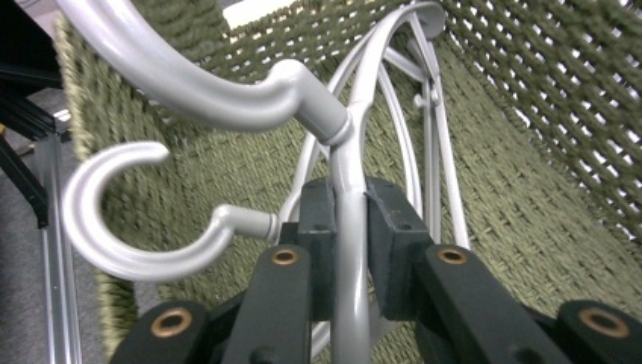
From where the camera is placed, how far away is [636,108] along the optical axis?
0.537 feet

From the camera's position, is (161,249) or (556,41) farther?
(556,41)

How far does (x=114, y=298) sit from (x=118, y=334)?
1.2cm

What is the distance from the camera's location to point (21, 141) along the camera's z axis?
106.9 cm

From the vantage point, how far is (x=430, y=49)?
0.803ft

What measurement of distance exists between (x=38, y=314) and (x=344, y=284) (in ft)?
3.727

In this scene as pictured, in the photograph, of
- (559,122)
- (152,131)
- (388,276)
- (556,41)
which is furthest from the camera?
(152,131)

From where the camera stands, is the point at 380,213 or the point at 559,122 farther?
the point at 559,122

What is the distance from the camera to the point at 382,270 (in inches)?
3.23

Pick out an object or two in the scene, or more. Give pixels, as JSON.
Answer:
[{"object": "grey plastic hanger", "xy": [352, 188]}]

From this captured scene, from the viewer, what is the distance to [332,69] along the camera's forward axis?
0.919 ft

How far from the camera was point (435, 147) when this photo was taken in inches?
9.27

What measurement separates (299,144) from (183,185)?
93mm

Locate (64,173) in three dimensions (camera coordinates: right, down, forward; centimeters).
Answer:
(-80.4, -2.6, 101.9)

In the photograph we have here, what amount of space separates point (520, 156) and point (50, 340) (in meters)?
1.093

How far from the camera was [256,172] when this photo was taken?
0.252 meters

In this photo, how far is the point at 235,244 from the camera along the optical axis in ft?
0.750

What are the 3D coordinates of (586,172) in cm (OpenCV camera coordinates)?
(16.8, -0.6, 20.5)
